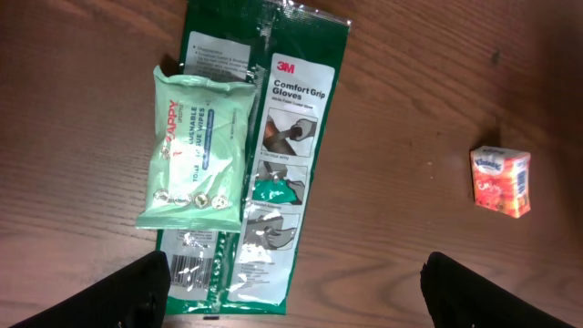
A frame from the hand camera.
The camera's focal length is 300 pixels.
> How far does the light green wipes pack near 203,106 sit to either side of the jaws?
Best guess: 6.9 cm to the left.
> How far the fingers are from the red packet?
My estimate: 31.7 cm.
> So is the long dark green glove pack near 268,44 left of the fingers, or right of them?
The long dark green glove pack near 268,44? left.
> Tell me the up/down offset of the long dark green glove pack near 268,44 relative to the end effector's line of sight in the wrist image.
5.4 cm up in the wrist view.
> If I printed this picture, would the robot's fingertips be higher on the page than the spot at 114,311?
Yes.
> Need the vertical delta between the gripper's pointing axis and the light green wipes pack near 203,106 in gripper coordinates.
1.3 cm up relative to the gripper axis.
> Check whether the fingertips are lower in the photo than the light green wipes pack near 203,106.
Yes.
